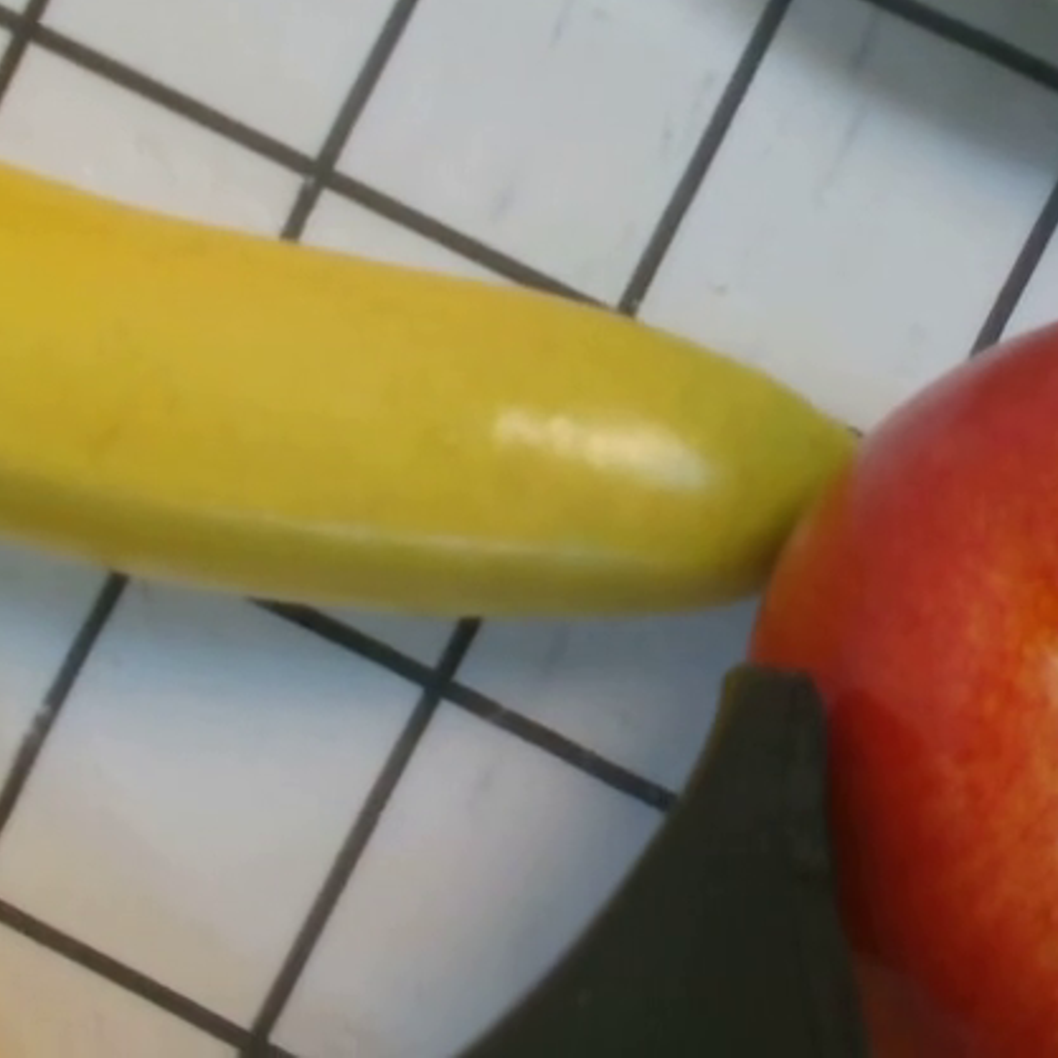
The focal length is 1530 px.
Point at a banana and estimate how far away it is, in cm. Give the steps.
Position in the image: (158, 397)
Opposite edges: (303, 603), (390, 264)
Apparent size = sqrt((390 - 303)**2 + (603 - 264)**2) = 350 px
True size ~ 3.6 cm
Distance from the camera = focal length * true size / apparent size = 1530 * 3.6 / 350 = 15.7 cm
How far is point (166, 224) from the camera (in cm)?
16.1
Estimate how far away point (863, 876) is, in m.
0.080
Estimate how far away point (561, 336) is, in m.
0.155
